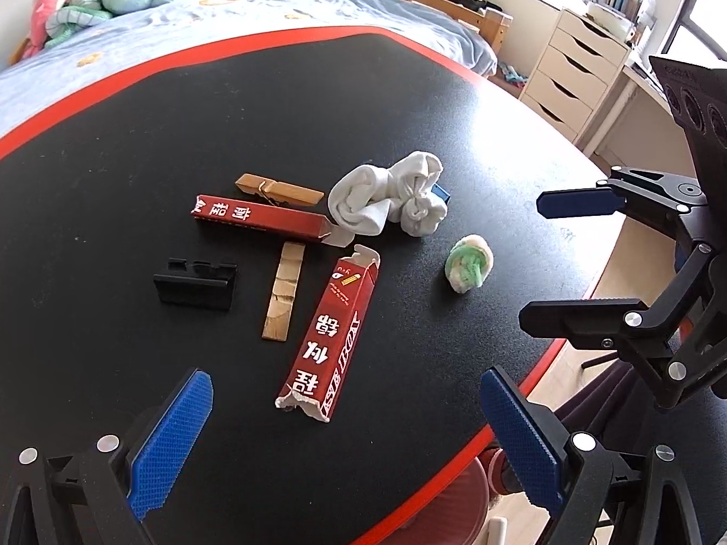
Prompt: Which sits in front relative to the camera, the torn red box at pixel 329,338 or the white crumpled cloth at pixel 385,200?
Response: The torn red box

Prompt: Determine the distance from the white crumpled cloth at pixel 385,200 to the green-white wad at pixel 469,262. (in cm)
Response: 6 cm

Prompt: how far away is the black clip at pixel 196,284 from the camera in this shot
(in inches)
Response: 6 in

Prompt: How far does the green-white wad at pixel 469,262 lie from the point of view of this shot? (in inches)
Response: 7 in

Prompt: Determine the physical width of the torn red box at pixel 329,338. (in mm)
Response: 24 mm

